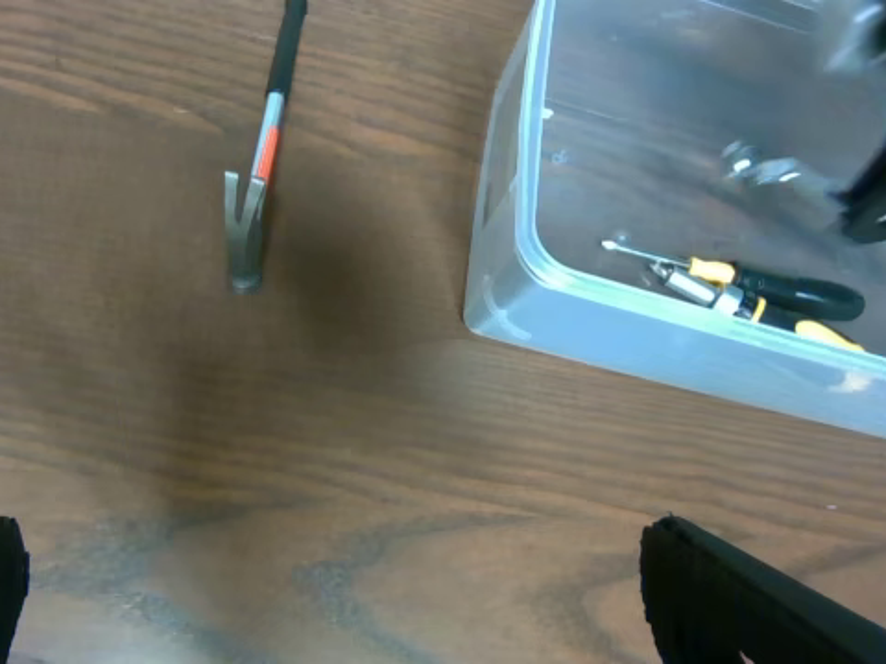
To end up at the screwdriver at (820, 297), should the container at (643, 82) be nudged left or right?
Right.
Would a 21 inches advance of the gripper push its fingertips past the spot where they're even with the container at (643, 82)? Answer yes or no.
Yes.
is the container at (643, 82) down or up from the screwdriver at (820, 297) in the frame
Up.
